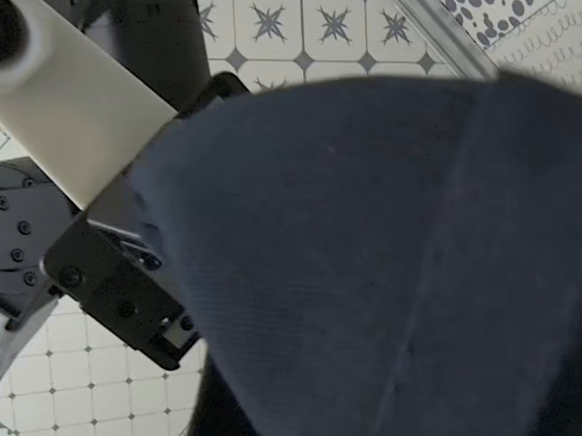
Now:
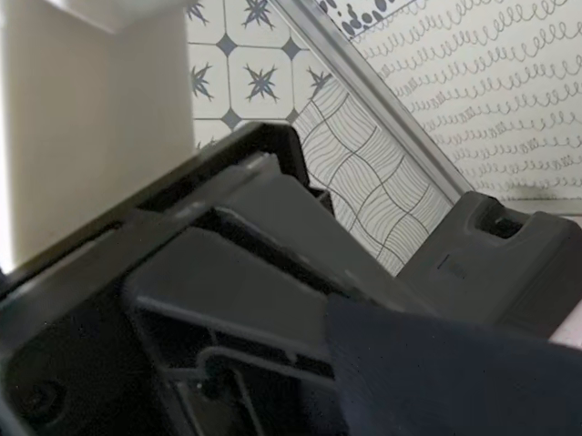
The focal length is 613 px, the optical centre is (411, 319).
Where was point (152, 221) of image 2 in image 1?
moved
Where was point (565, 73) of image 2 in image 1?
out of view
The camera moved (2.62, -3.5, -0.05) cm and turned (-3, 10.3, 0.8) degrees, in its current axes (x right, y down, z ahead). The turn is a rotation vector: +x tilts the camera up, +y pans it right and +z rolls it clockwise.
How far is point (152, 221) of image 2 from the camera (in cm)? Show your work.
Same point in image 1: it moved, so can't triangulate
Depth by eye: about 12.8 cm
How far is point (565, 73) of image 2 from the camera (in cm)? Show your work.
Same point in image 1: out of view, so can't triangulate
Depth by eye: about 56.4 cm
